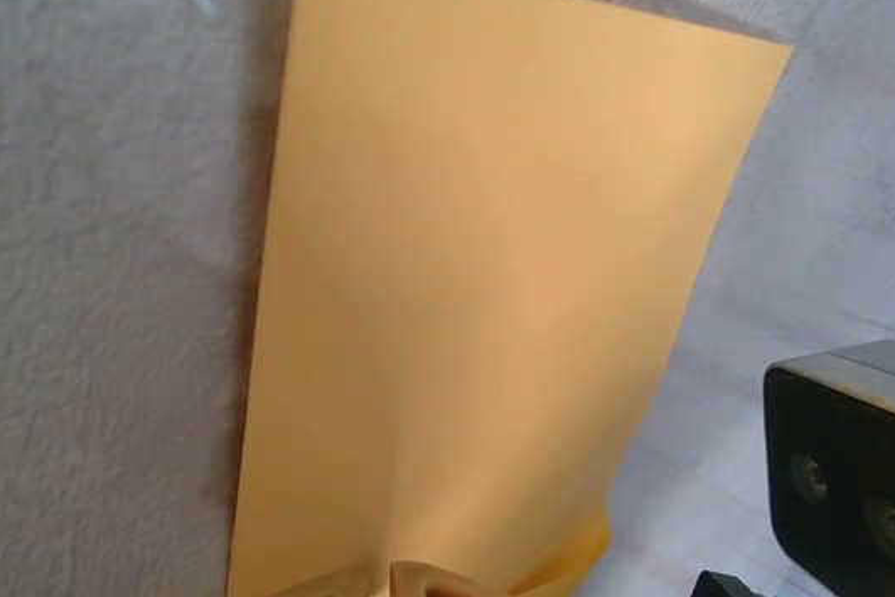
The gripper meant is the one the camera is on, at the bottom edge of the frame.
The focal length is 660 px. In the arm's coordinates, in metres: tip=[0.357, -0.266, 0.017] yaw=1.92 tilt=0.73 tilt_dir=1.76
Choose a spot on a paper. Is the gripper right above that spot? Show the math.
Paper: pixel (509, 157)
Where the gripper would land: (360, 581)
Gap right in the picture ≈ 0.021 m
Gap up in the picture ≈ 0.058 m
Picture right, in the arm's axes = (cos(yaw), sin(yaw)) = (cos(1.92), sin(1.92)) = (-0.342, 0.940)
Picture up, in the arm's axes = (-sin(yaw), cos(yaw)) = (-0.940, -0.342)
Move = gap right × picture right + gap up × picture up = 0.021 × (-0.342, 0.940) + 0.058 × (-0.940, -0.342) = (-0.062, 0.000) m
New position = tip + move = (0.357, -0.266) + (-0.062, 0.000) = (0.295, -0.266) m
Length of the move = √((-0.062)² + 0.000²) = 0.062 m
Lined up (within 0.02 m)? 0.062 ≥ 0.02, so no
